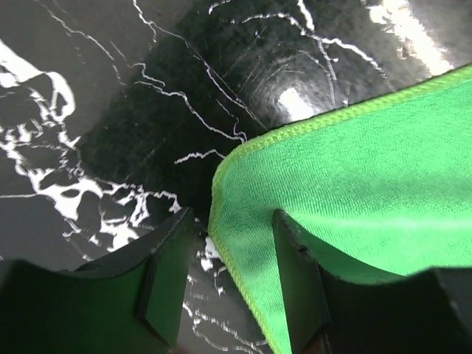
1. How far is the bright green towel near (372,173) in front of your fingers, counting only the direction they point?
0.013 metres
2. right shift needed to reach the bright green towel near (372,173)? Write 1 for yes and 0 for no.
1
